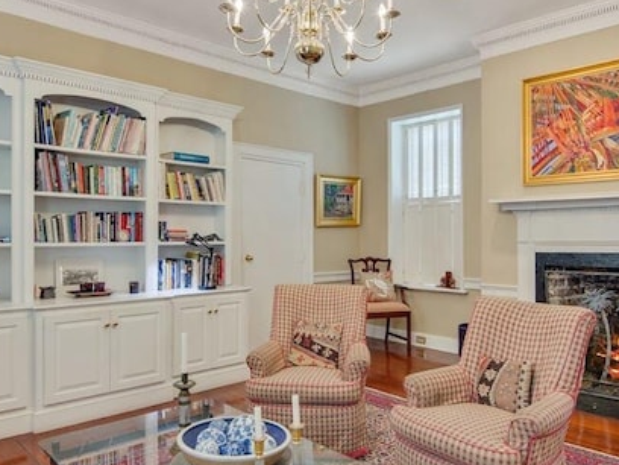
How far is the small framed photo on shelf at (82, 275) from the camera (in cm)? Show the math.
Edge pixels: (54, 274), (101, 273)
Actual span ≈ 35.6 cm
Span in the image = √((101 − 54)² + (274 − 273)²) = 47 px
Focal length ≈ 520 px
Distance from the camera = focal length × actual span / span in the image = 520 × 35.6 / 47 = 393.9 cm
